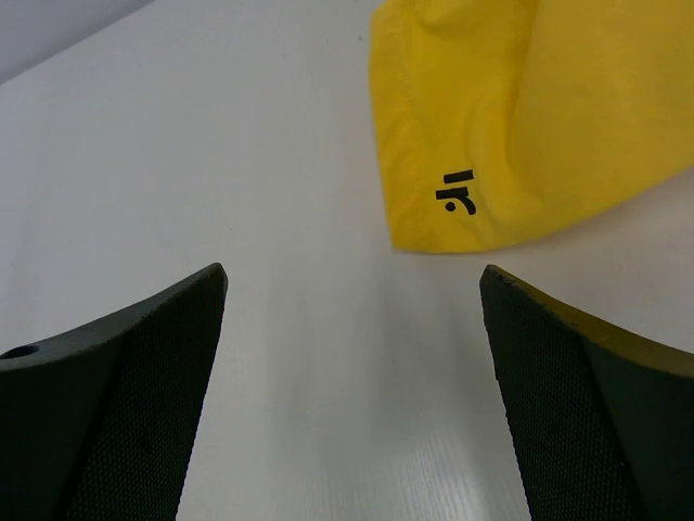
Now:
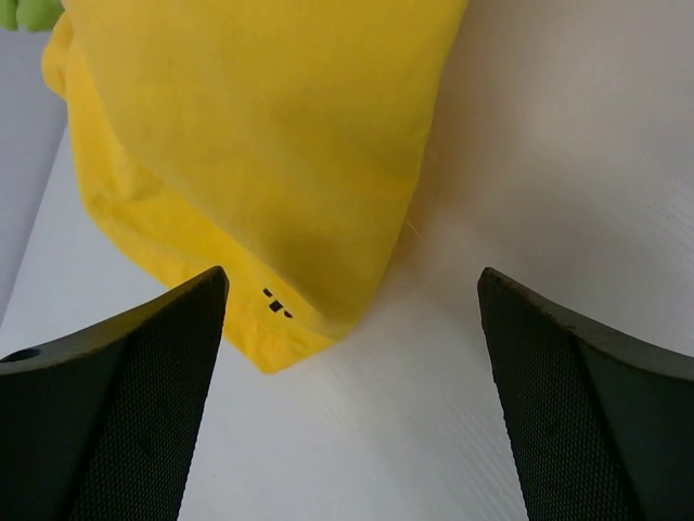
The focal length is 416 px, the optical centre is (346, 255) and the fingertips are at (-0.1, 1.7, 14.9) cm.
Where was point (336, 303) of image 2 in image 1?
[532, 213]
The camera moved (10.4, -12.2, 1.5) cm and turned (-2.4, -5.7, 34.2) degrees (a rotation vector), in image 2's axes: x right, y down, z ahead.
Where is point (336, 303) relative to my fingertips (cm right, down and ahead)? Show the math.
Same point in image 1: (532, 213)
Lens distortion: small
Corrected for the turn = (532, 213) rotated by (2.4, 5.7, -34.2) degrees = (518, 78)
Shift in y = 78 − 303 = -225 px
Pixels from centre = 78 − 255 = -177 px
Depth = (focal length × move down − pixels from centre × move ahead) / shift = (416 × (-12.2) − (-177) × 1.5) / (-225) = (-5075.2 − (-265.5)) / (-225) = -4809.7 / (-225) = 21.4 cm
Right of the camera = (x − centre x) × depth / focal length = (336 − 346) × 21.4 / 416 = -0.5 cm
Down from the camera = (y − centre y) × depth / focal length = (303 − 255) × 21.4 / 416 = 2.5 cm
Offset = (right, down, depth) − fingertips = (-0.5, 2.5, 21.4) − (-0.1, 1.7, 14.9) = (-0.4, 0.8, 6.5) cm
If I closed now, would that point be between the fingertips? no
